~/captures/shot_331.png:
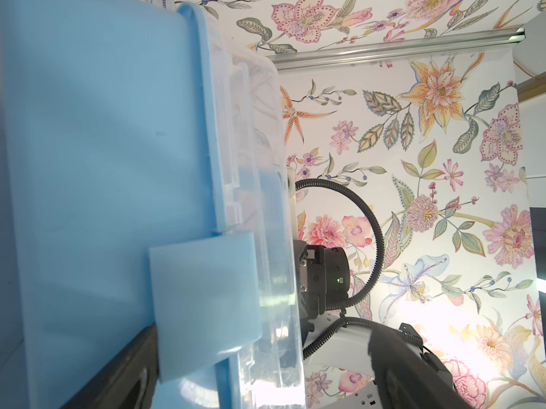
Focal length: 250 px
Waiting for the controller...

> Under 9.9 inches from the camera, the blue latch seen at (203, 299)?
yes
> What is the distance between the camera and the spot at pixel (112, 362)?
2.9 inches or so.
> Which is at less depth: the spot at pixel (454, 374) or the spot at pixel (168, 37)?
That's the spot at pixel (168, 37).
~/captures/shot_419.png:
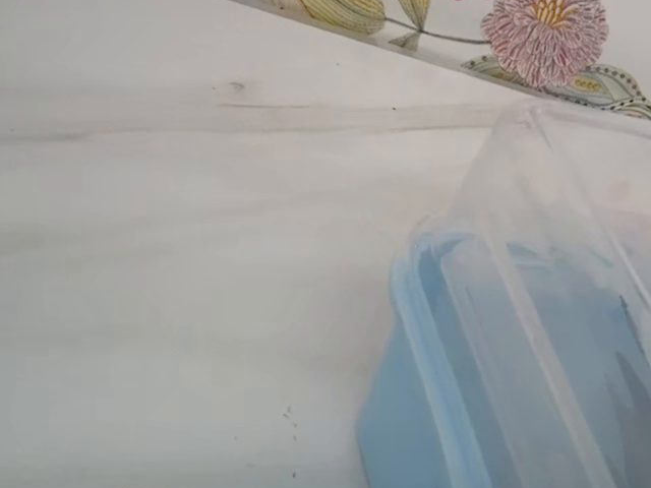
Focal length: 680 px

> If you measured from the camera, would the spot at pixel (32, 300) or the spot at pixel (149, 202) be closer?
The spot at pixel (32, 300), it seems.
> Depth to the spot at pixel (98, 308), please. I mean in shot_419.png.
Looks like 10.1 inches.
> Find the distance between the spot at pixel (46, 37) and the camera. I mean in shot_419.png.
That's 13.9 inches.
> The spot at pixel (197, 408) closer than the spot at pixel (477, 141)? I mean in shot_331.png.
yes
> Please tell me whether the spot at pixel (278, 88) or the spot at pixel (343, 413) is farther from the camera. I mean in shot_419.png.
The spot at pixel (278, 88) lies farther out.
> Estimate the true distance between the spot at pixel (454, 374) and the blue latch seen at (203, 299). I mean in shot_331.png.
About 38.2 inches apart.
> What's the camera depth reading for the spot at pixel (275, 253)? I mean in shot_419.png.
It's roughly 11.5 inches from the lens.
